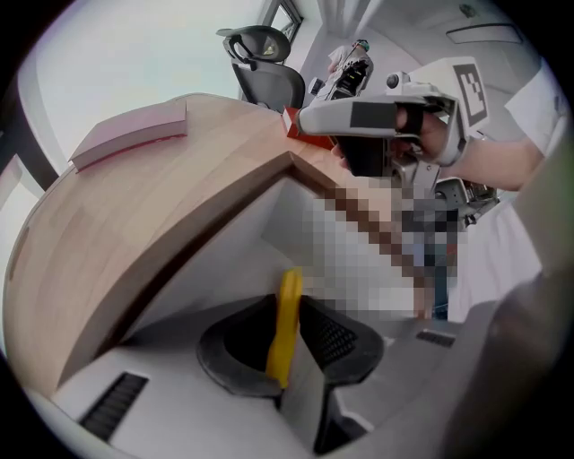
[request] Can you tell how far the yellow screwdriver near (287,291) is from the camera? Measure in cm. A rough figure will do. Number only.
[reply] 10
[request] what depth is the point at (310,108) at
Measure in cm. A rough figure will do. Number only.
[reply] 8
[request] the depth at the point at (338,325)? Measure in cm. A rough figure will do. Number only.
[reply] 6
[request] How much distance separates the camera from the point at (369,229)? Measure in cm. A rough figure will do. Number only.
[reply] 7
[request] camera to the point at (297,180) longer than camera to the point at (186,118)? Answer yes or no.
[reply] no
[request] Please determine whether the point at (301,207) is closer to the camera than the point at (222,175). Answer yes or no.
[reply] yes
